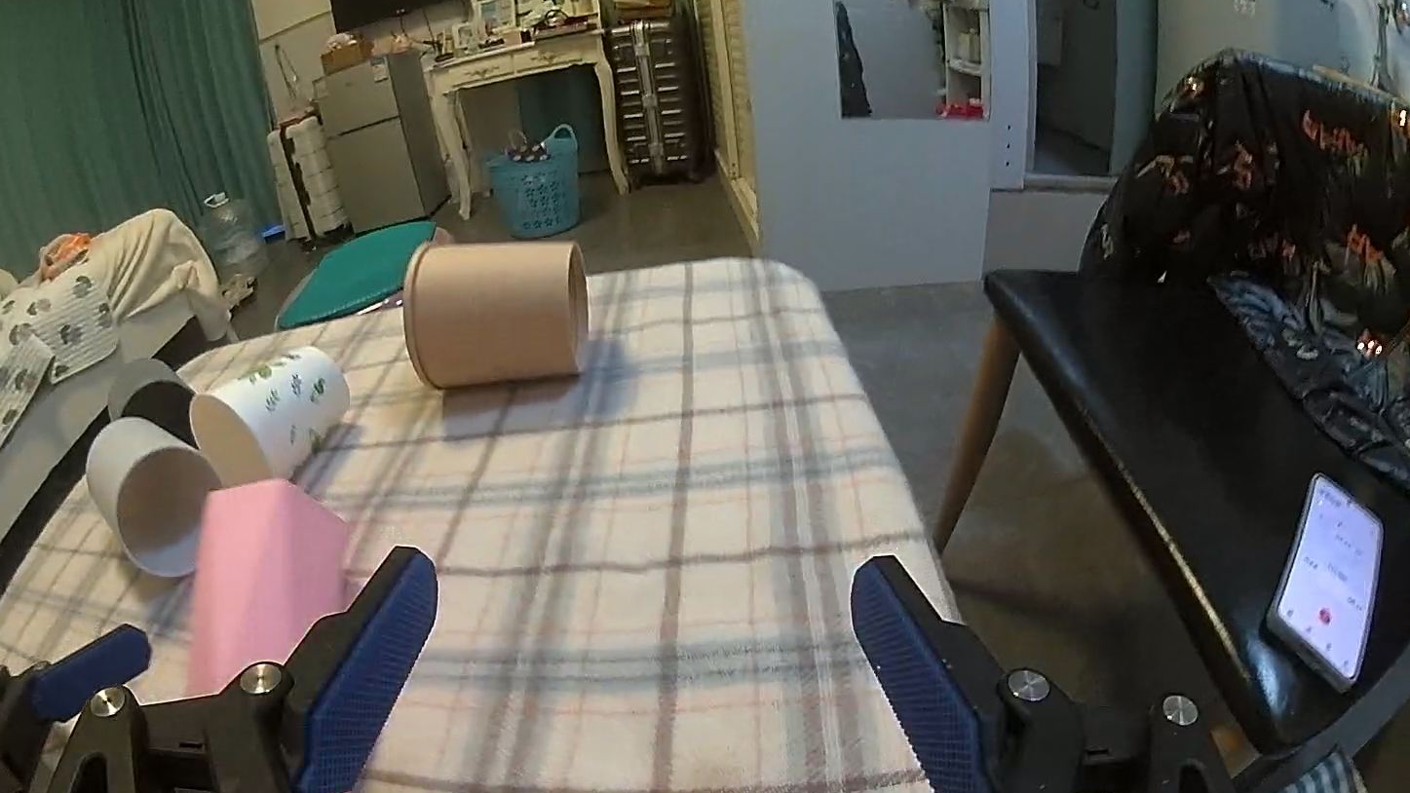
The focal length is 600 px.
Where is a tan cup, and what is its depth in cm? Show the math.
Position in the image: (487, 313)
Opposite edges: (495, 245), (497, 382)
Size in pixels = √((497 − 495)² + (382 − 245)²) = 137 px
Physical size ≈ 7.5 cm
Distance = focal length × physical size ÷ size in pixels = 600 × 7.5 ÷ 137 = 32.8 cm
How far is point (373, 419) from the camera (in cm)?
33.9
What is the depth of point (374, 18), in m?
2.274
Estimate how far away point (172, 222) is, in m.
1.306
